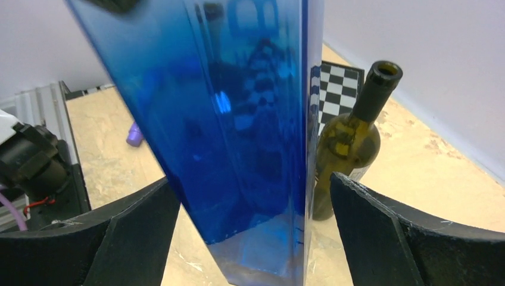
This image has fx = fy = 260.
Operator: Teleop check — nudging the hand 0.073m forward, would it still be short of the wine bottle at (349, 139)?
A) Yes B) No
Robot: A) Yes
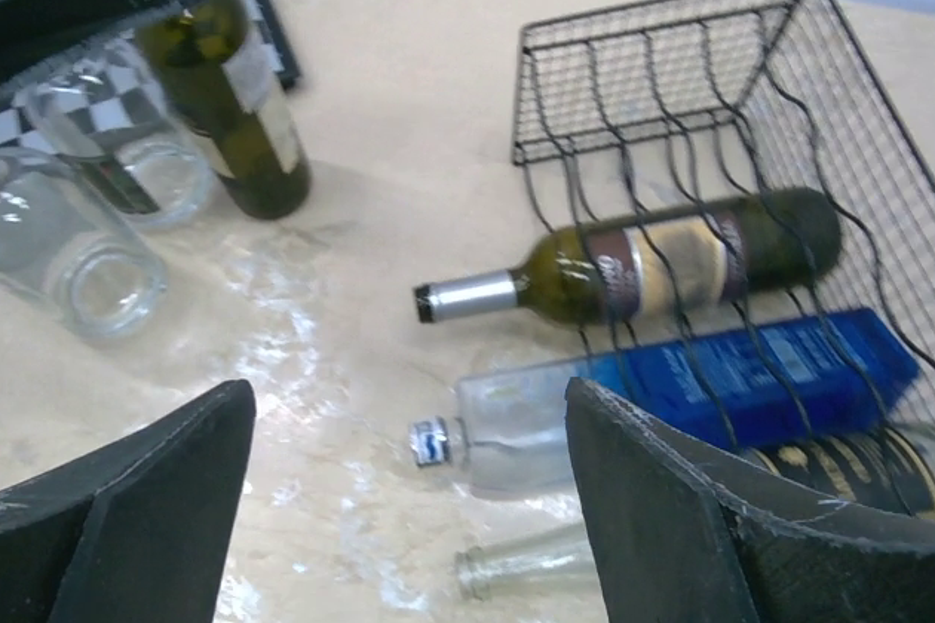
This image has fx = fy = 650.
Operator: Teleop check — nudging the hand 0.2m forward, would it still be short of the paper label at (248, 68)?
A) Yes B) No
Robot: A) Yes
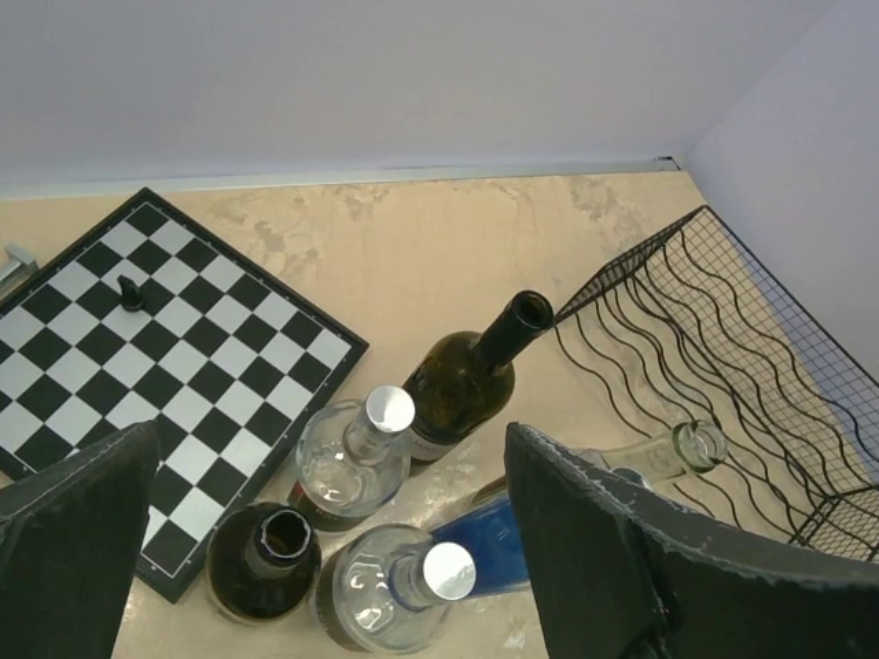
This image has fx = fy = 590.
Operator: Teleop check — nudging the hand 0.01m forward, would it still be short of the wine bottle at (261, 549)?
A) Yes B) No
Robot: A) Yes
